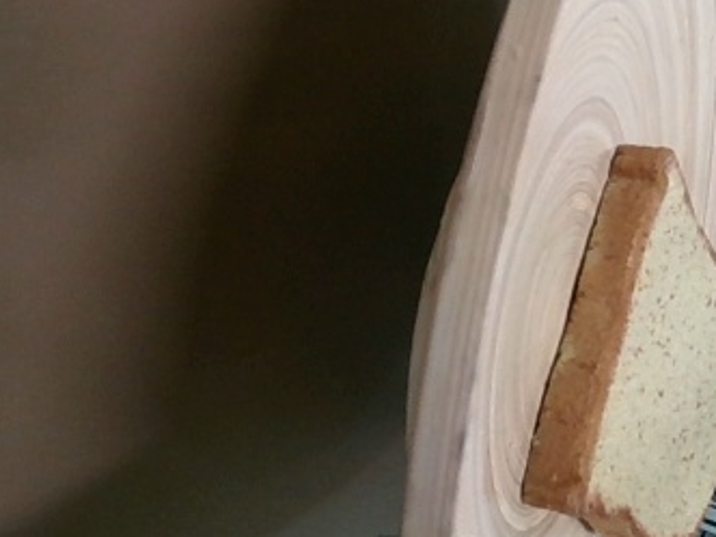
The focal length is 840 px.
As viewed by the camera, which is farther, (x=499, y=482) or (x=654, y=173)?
(x=654, y=173)

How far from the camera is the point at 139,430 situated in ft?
0.54

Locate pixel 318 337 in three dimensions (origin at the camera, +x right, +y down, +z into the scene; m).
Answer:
(-0.009, 0.017, 0.208)

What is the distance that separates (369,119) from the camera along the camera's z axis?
20.2cm

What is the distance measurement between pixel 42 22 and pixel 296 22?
57 mm

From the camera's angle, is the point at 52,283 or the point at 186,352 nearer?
the point at 52,283

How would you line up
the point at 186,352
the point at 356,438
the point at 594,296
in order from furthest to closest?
the point at 356,438, the point at 594,296, the point at 186,352

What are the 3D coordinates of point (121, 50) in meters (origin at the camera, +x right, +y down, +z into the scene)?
(-0.037, -0.034, 0.139)

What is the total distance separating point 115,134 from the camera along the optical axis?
0.14 m

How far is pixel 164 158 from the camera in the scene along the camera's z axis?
0.15m

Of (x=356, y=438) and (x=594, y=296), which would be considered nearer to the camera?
(x=594, y=296)

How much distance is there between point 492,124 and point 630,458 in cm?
14.0

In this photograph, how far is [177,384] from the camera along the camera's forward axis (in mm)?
171

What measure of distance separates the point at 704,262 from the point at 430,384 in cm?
16.4

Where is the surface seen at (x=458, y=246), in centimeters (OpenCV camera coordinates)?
(1.3, -0.3, 11.0)

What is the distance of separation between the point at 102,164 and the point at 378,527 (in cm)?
16.6

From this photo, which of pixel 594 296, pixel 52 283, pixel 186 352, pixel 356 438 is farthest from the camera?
pixel 356 438

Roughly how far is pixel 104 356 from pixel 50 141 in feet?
0.13

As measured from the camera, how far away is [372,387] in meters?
0.24

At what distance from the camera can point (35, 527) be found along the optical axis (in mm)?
152

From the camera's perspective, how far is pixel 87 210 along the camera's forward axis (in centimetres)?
14.3

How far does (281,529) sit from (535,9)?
0.15 metres

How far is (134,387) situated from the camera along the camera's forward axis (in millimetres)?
162
